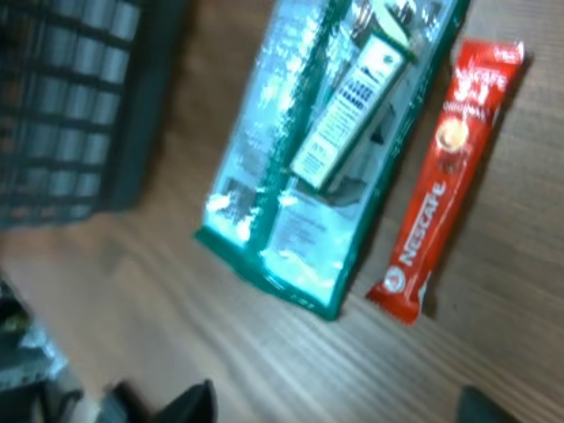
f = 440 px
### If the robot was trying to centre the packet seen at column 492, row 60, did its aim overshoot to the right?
no

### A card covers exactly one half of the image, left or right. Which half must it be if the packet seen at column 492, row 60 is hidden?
right

